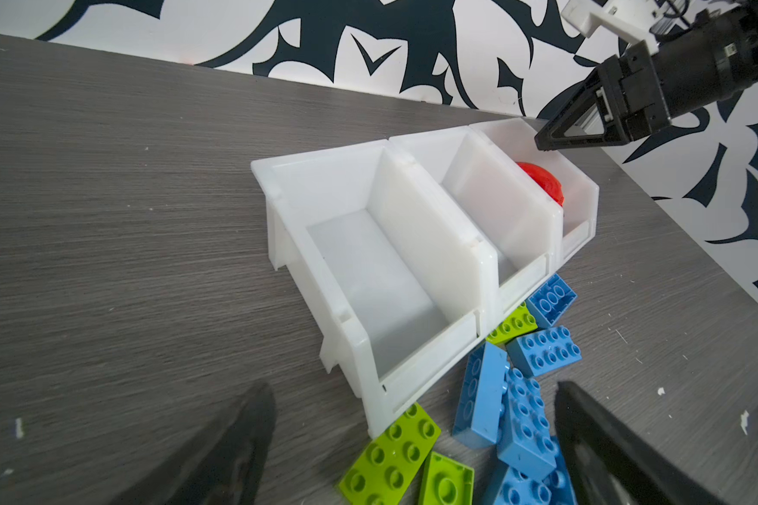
(1) How far is the studs-up brick located at (376, 480) laterally from where the fingertips are? Reply in plain English.
Solution: Should be 0.019 m to the left.
(2) Is the gripper more to the left than the green brick located at (448, 477) is? (yes/no)
Solution: Yes.
(3) The studs-up brick located at (376, 480): still ahead of the fingertips after they advance 0.017 m in the direction they face? (yes/no)
Solution: Yes.
(4) What's the vertical misalignment between the gripper heading and the green brick located at (448, 477), seen in the wrist cam? Reply in plain English.
Solution: Offset is 0.127 m down.
